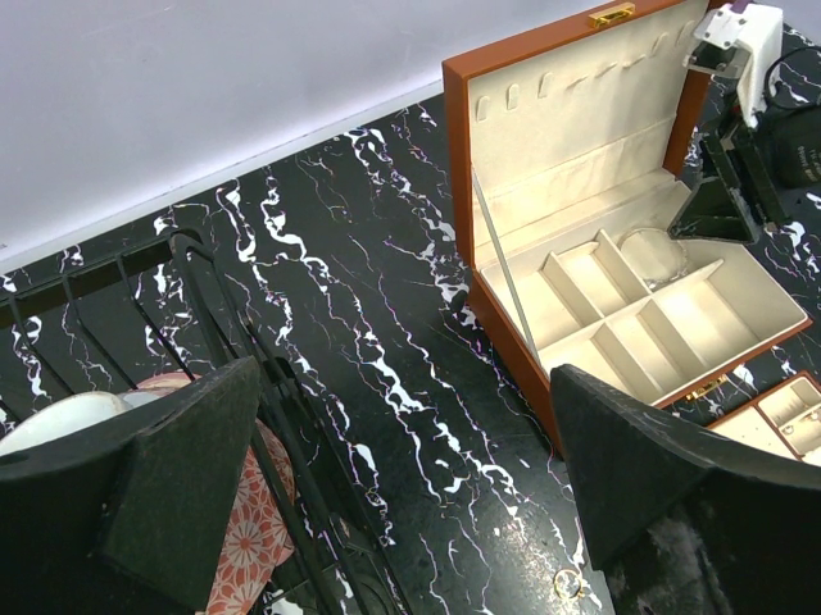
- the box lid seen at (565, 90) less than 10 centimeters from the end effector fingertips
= No
